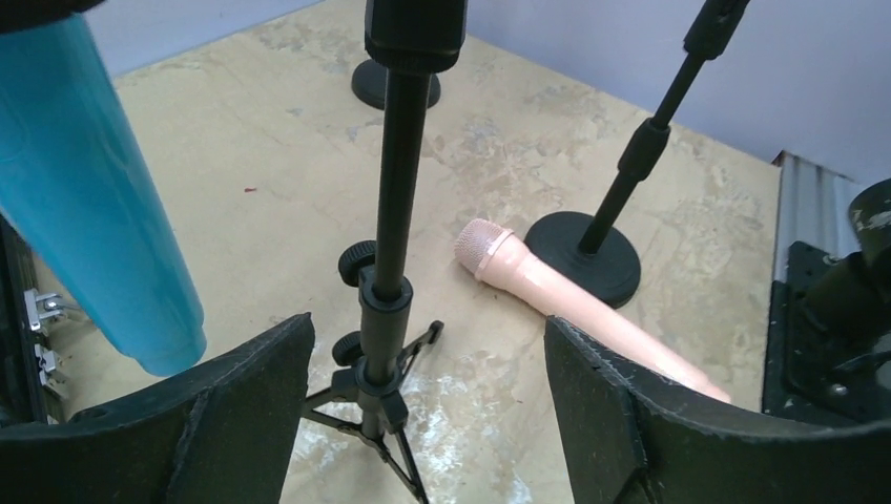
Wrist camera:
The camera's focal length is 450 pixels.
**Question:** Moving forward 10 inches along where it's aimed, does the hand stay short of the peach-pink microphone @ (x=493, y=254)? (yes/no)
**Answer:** No.

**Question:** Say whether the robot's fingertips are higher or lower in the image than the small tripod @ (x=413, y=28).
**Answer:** The robot's fingertips are lower in the image.

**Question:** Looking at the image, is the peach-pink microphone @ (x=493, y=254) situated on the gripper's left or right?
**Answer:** Right.

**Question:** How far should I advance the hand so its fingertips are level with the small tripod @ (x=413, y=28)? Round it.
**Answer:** ~1 centimetre.

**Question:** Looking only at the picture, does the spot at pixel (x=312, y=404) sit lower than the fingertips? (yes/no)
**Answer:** Yes.

